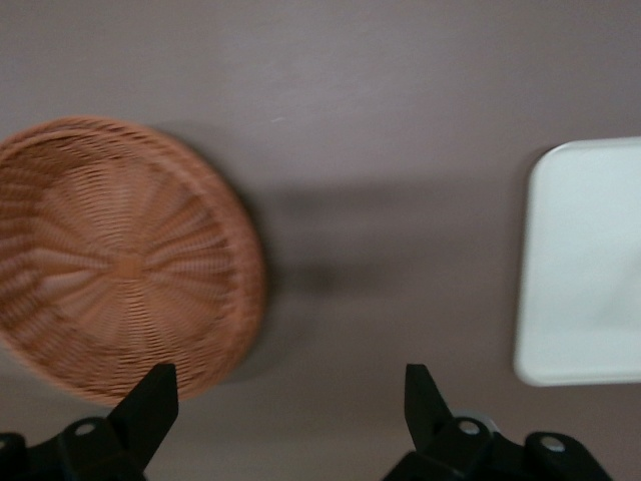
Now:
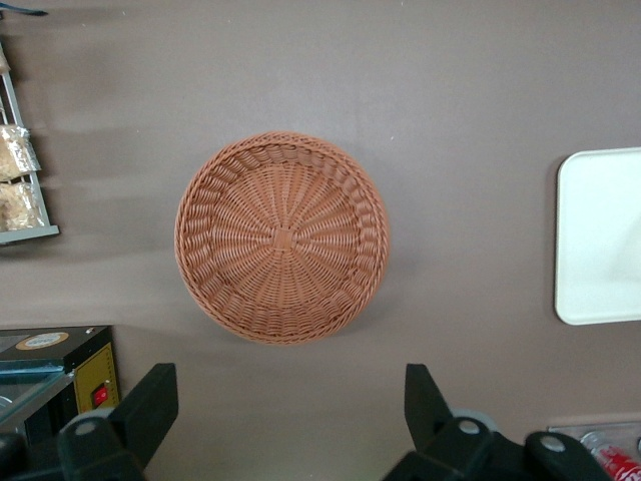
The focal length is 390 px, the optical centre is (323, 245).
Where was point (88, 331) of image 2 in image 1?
out of view
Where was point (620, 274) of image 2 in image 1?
[614, 317]
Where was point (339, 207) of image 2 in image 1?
[201, 224]
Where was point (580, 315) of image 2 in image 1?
[552, 370]
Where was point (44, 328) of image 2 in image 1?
out of view
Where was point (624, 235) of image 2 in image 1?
[626, 265]
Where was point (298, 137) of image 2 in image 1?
[110, 125]
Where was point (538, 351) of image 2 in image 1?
[490, 410]
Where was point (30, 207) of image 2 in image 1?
out of view
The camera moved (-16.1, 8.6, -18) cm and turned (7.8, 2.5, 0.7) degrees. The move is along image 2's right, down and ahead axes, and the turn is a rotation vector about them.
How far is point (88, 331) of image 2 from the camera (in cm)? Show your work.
Same point in image 1: out of view, so can't triangulate
Depth by eye ≈ 56.6 cm
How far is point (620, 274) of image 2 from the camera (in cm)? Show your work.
Same point in image 1: (614, 317)
Lens distortion: small
With the camera's turn undone = (614, 317) rotated by (-7.8, -2.5, -0.7) degrees = (599, 367)
Disparity in y = 367 - 274 = 93 px
Pixels from centre = 367 - 245 = 122 px
Depth = (focal length × move down - pixels from centre × move ahead) / disparity = (390 × 8.6 - 122 × (-18)) / 93 = (3354 - (-2196)) / 93 = 5550 / 93 = 59.7 cm
